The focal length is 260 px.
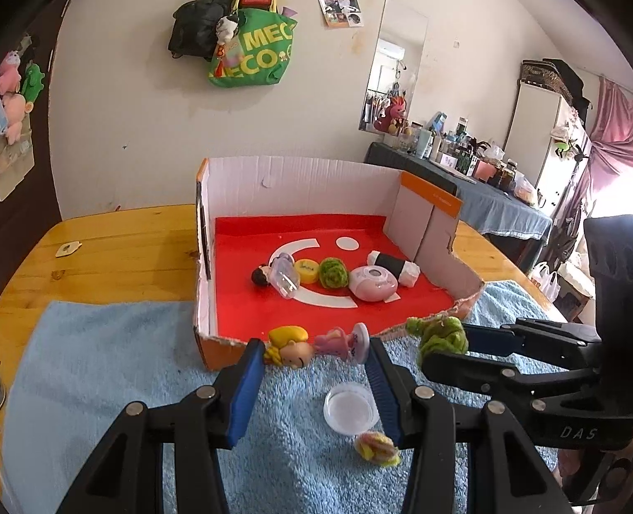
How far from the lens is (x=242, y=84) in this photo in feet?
2.98

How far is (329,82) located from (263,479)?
1381 mm

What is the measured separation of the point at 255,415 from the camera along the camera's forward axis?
0.15 meters

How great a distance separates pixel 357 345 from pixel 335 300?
14.0 cm

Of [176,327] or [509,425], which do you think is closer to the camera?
[509,425]

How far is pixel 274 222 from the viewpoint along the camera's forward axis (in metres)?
0.34

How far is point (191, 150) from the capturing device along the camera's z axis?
1054mm

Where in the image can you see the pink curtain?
[616,128]

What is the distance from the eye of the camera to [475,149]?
1338 mm

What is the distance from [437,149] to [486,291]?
43.08 inches

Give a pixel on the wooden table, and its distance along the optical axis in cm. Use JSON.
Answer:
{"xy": [119, 240], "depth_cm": 29.9}

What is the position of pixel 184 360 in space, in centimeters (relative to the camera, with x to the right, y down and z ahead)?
(-10.6, 8.0, 17.1)

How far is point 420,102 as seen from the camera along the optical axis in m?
1.19

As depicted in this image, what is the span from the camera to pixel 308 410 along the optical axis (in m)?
0.16

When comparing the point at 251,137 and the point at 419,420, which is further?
the point at 251,137

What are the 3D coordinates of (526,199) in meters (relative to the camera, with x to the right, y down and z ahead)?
(1.287, -0.389, 1.140)

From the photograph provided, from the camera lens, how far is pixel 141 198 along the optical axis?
3.562 feet

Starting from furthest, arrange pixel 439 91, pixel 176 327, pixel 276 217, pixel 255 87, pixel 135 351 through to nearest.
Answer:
pixel 439 91
pixel 255 87
pixel 276 217
pixel 176 327
pixel 135 351

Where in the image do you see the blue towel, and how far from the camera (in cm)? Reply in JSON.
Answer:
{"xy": [107, 365], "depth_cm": 14.4}

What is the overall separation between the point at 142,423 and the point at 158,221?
384 millimetres
